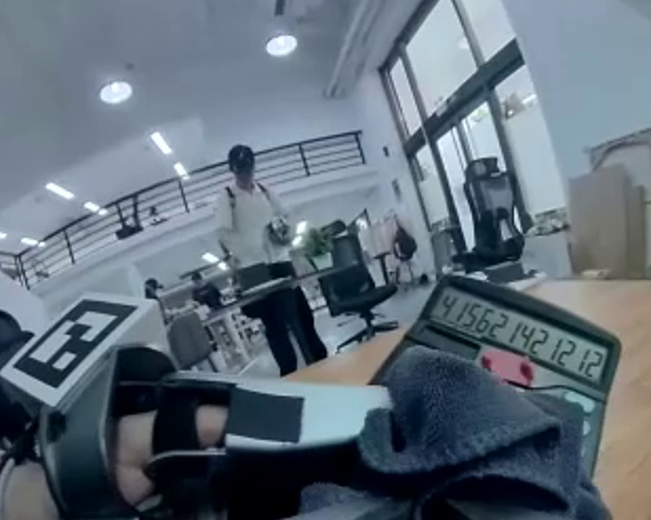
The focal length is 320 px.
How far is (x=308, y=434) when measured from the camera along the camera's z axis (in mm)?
105

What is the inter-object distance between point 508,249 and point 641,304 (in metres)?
1.93

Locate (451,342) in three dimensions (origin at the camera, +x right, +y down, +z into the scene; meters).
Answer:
(0.067, 0.043, 0.158)

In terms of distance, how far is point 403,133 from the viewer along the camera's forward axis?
6036 mm

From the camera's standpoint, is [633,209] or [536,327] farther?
[633,209]

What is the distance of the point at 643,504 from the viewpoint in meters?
0.10

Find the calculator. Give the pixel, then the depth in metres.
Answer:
(521, 358), 0.136 metres

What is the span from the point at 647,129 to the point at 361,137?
544.2 centimetres

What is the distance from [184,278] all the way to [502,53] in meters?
6.24

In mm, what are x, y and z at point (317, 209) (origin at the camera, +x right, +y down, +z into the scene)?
(-175, -989, 6554)

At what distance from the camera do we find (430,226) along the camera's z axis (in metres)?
5.83

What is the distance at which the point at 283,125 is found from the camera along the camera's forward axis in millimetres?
6385

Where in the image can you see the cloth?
(462, 436)

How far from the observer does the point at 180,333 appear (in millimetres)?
2689

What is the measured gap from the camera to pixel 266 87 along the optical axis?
620.9cm

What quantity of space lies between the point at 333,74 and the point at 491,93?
10.996 ft

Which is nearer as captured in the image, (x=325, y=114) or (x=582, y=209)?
(x=582, y=209)

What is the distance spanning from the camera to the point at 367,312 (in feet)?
8.64

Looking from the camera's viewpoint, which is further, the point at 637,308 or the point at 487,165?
the point at 487,165
